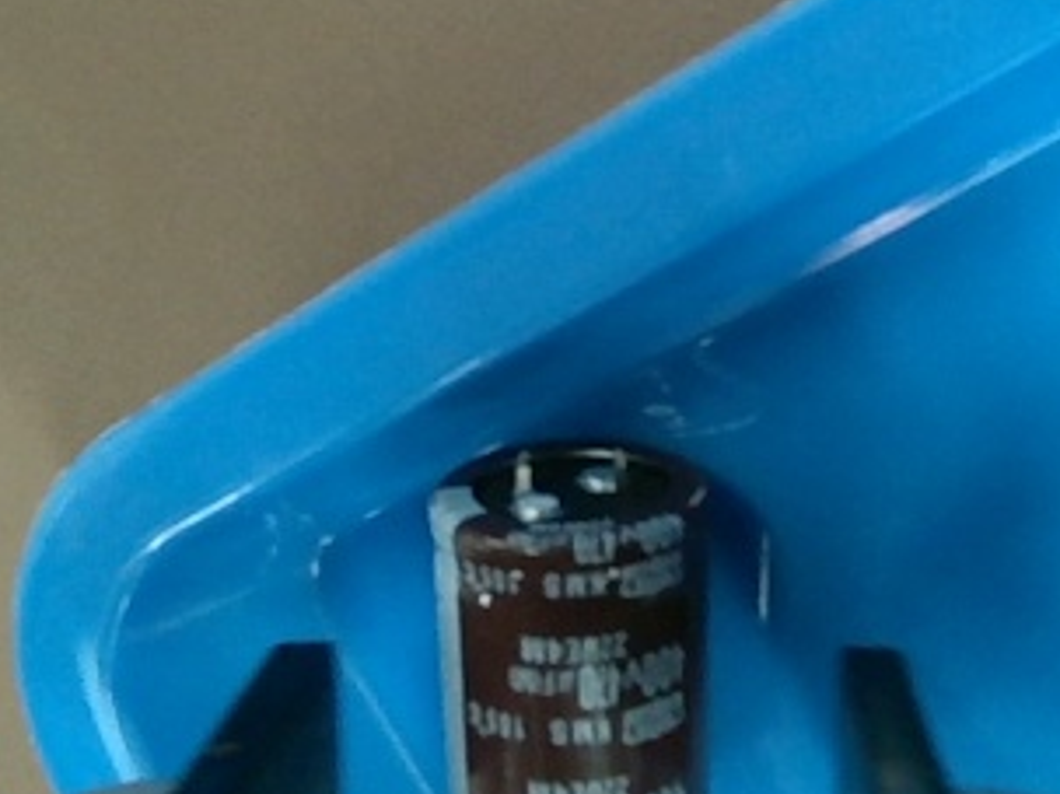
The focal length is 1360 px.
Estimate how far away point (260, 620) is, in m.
0.166
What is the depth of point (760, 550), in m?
0.158
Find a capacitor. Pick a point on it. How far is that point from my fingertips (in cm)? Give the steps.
Where the fingertips would meet: pixel (583, 758), depth ≈ 16.4 cm
Capacitor: pixel (578, 732), depth ≈ 13.9 cm
Ahead = object depth - fingertip depth = 13.9 - 16.4 = -2.5 cm
Right of the fingertips ≈ 0.1 cm
Down from the fingertips ≈ -1.2 cm
Straight-line distance = √(ahead² + right² + down²) = √((-2.5)² + 0.1² + (-1.2)²) = 2.8 cm
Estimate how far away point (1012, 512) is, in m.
0.148
